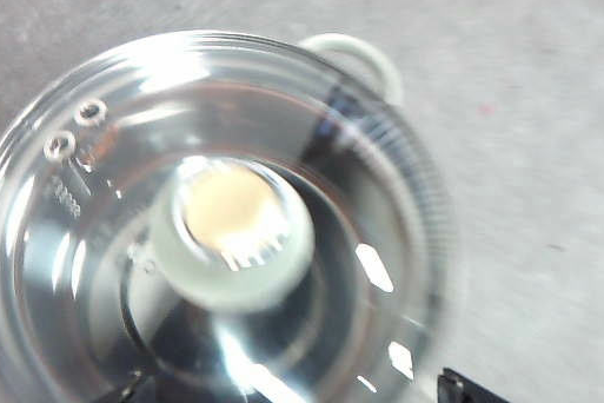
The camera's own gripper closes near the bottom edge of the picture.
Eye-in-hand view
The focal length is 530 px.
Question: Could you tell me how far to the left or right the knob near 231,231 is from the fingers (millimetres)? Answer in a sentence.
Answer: Measured left/right from the fingertips, the knob near 231,231 sits 26 mm to the left.

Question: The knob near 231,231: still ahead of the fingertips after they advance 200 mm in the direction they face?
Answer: no

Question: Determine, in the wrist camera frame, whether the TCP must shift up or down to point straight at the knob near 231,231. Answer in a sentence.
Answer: To aim directly at the knob near 231,231, the end effector must shift, in its own camera frame, up.

